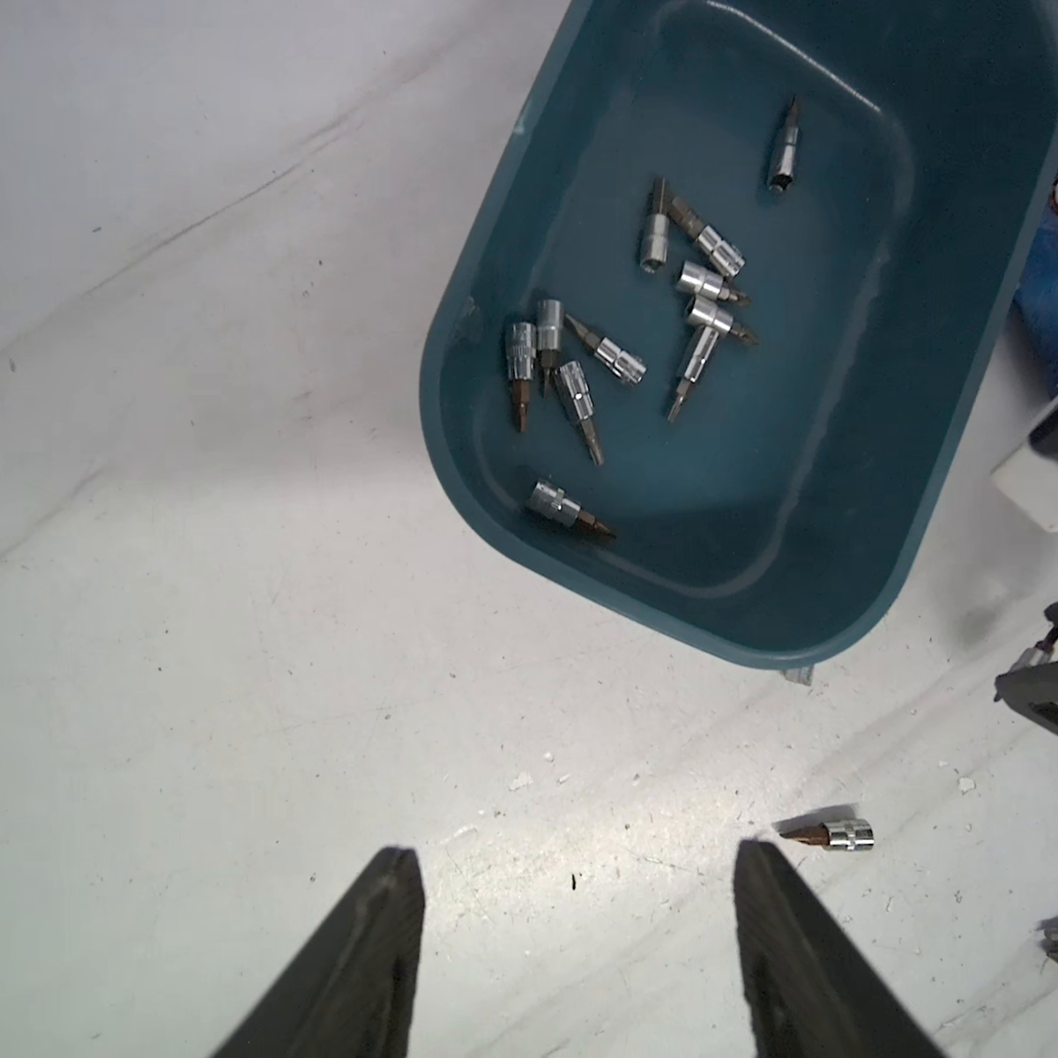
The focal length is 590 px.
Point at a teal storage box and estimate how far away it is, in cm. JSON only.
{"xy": [763, 504], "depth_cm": 24.9}
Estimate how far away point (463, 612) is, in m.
0.23
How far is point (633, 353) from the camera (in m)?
0.24
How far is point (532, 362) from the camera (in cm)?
22.6
